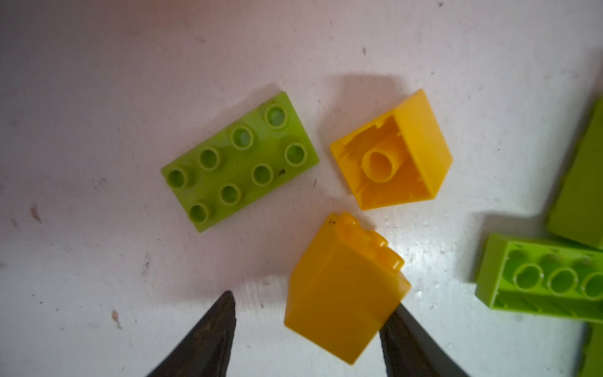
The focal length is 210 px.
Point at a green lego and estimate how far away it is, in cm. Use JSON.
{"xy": [260, 152], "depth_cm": 9.1}
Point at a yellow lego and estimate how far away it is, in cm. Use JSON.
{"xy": [394, 157], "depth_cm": 7.6}
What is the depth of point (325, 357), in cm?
11.8
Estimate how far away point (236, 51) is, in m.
0.093
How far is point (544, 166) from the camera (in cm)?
9.8
